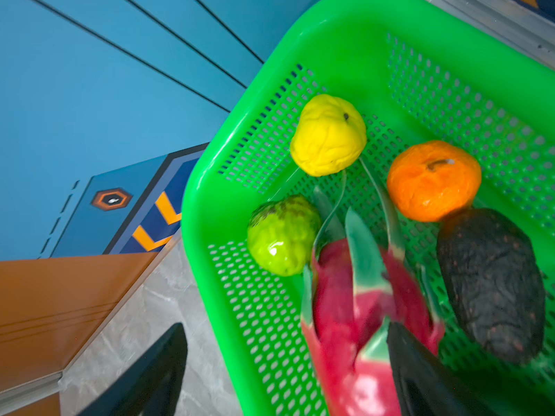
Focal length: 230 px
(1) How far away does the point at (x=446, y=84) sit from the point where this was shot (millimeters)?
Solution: 140 millimeters
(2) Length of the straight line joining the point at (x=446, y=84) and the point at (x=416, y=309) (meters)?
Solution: 0.136 meters
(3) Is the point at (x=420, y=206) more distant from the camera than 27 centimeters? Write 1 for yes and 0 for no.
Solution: 0
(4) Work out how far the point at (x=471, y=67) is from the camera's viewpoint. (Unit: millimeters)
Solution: 117 millimeters
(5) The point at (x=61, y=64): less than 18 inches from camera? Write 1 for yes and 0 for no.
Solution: 1
